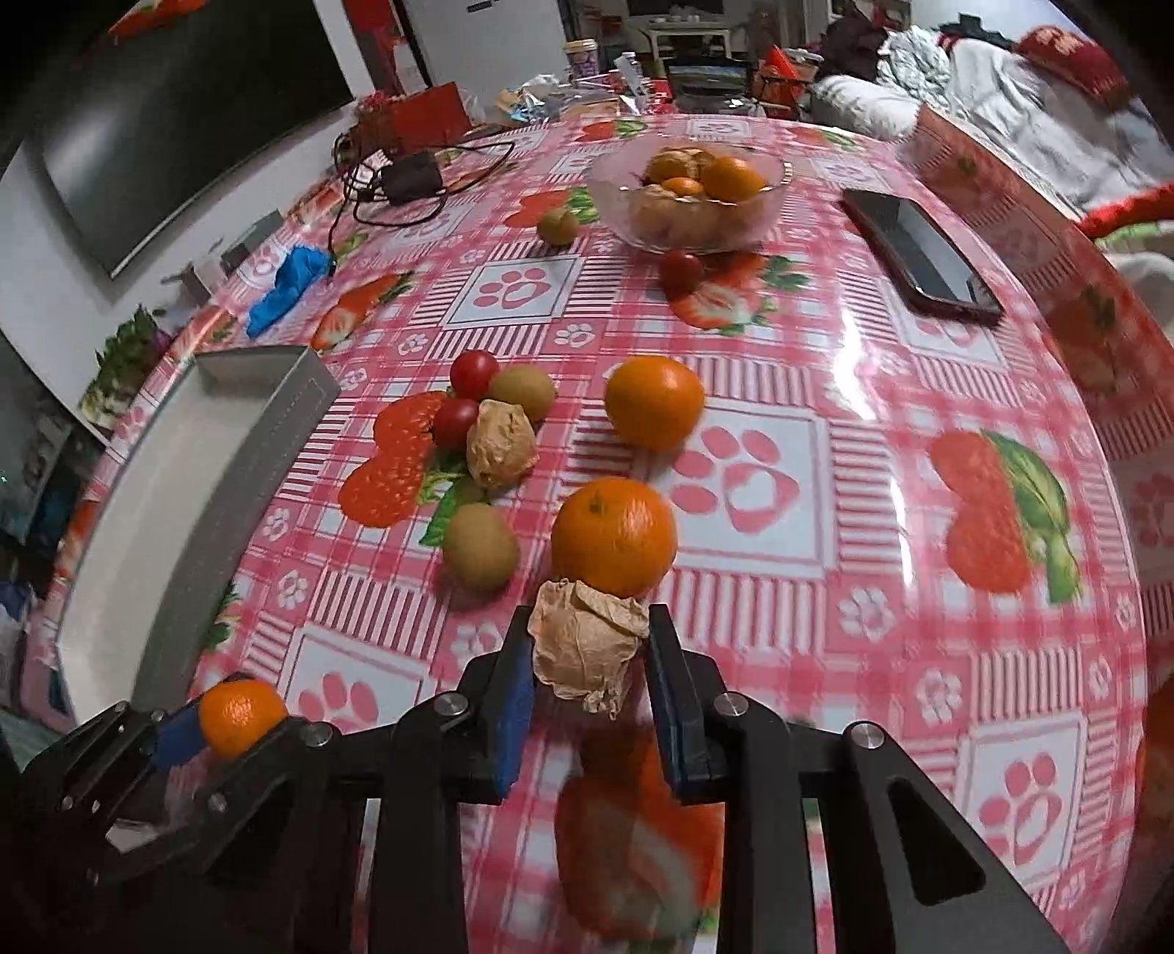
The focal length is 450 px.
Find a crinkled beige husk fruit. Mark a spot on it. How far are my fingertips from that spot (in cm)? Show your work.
Where the fingertips would meet: at (595, 626), depth ≈ 12.9 cm
Crinkled beige husk fruit: at (588, 634), depth ≈ 10.1 cm
Ahead = object depth − fingertip depth = 10.1 − 12.9 = -2.8 cm
Right of the fingertips ≈ -0.2 cm
Down from the fingertips ≈ -0.6 cm
Total distance = √(ahead² + right² + down²) = √((-2.8)² + (-0.2)² + (-0.6)²) = 2.9 cm
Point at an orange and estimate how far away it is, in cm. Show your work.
Location: (613, 534)
Opposite edges: (556, 518), (675, 553)
Size in pixels = √((675 − 556)² + (553 − 518)²) = 124 px
Real size ≈ 3.5 cm
Depth = focal length × real size ÷ size in pixels = 450 × 3.5 ÷ 124 = 12.7 cm
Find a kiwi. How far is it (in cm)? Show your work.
Location: (478, 548)
Opposite edges: (460, 583), (500, 513)
Size in pixels = √((500 − 460)² + (583 − 513)²) = 81 px
Real size ≈ 2.6 cm
Depth = focal length × real size ÷ size in pixels = 450 × 2.6 ÷ 81 = 14.4 cm
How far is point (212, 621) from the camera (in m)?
0.16
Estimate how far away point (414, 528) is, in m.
0.17
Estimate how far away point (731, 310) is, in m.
0.20
